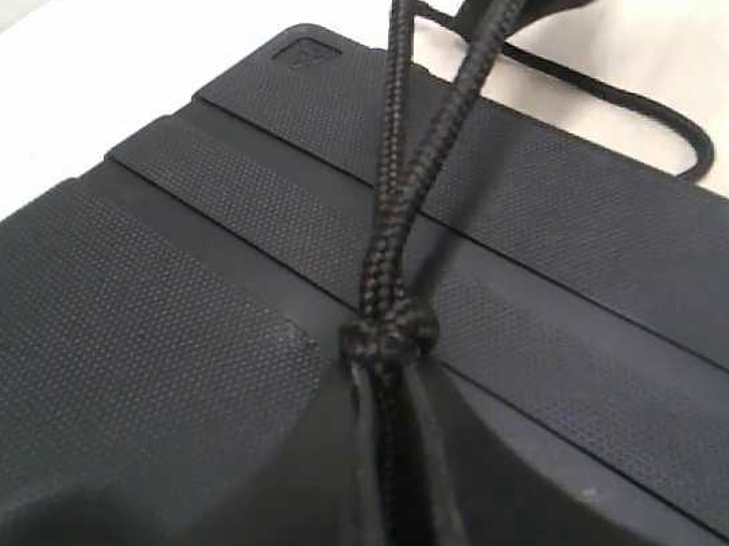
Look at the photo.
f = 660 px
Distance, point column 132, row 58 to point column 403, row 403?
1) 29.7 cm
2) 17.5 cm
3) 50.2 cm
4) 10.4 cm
1

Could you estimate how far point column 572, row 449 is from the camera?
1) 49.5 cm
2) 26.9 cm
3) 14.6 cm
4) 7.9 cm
3

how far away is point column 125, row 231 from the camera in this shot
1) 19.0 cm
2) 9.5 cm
1

